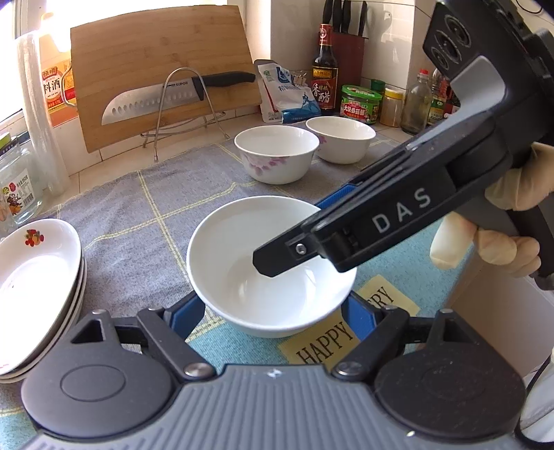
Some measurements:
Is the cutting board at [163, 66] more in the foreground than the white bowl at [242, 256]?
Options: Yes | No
No
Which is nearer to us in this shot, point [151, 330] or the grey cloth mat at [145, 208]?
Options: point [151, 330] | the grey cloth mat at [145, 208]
point [151, 330]
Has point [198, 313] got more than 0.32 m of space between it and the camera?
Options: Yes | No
No
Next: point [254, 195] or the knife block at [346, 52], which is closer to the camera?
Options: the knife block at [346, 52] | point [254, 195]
point [254, 195]
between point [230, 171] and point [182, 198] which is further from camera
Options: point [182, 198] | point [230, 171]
point [230, 171]
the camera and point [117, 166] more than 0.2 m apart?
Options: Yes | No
Yes
